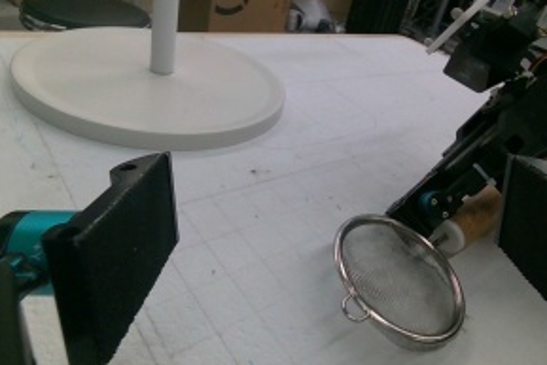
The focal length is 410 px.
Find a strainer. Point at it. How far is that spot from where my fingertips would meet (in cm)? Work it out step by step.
Where the fingertips would meet: pixel (332, 184), depth ≈ 11.4 cm
Strainer: pixel (396, 273), depth ≈ 22.1 cm
Ahead = object depth - fingertip depth = 22.1 - 11.4 = 10.7 cm
Right of the fingertips ≈ 4.4 cm
Down from the fingertips ≈ 5.5 cm
Distance = sqrt(ahead^2 + right^2 + down^2) = sqrt(10.7^2 + 4.4^2 + 5.5^2) = 12.8 cm
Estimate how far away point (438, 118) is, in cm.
42.7
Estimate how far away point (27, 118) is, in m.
0.26
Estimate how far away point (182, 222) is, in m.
0.21
